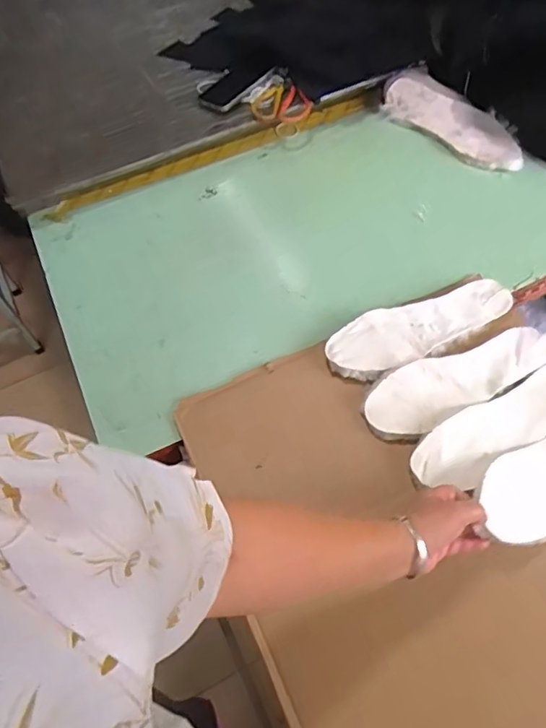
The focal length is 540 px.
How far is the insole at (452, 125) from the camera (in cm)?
95.7
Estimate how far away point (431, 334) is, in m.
0.733
